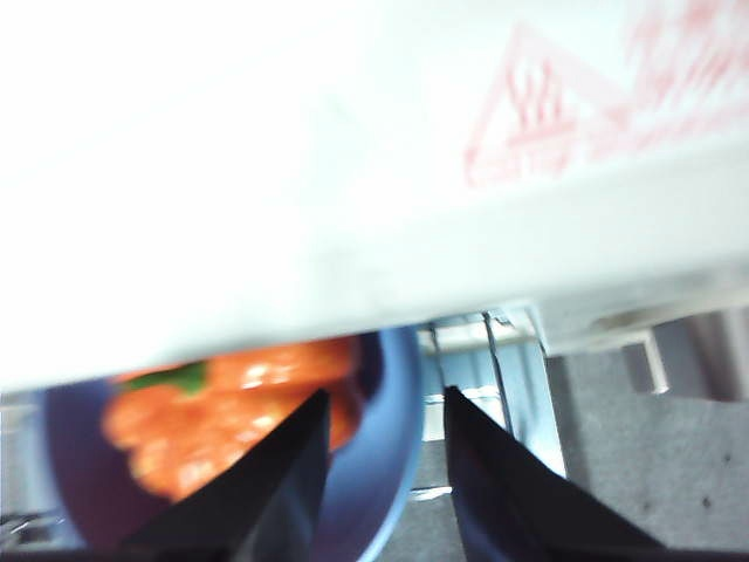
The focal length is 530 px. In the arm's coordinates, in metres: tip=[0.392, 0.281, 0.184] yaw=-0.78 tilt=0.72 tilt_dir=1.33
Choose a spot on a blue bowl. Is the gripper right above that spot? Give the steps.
Blue bowl: pixel (102, 520)
Spot straight below the gripper: (428, 406)
Gap right in the picture ~ -0.106 m
Gap up in the picture ~ -0.038 m
Picture right, in the arm's axes = (cos(yaw), sin(yaw)) = (cos(-0.78), sin(-0.78)) = (0.711, -0.703)
Picture up, in the arm's axes = (-sin(yaw), cos(yaw)) = (0.703, 0.711)
Move = gap right * picture right + gap up * picture up = -0.106 * (0.711, -0.703) + (-0.038) * (0.703, 0.711) = (-0.102, 0.047) m
New position = tip + move = (0.392, 0.281) + (-0.102, 0.047) = (0.290, 0.328) m
Distance to move = sqrt((-0.102)**2 + 0.047**2) = 0.112 m
Lined up (within 0.02 m)? 0.112 >= 0.02, so no
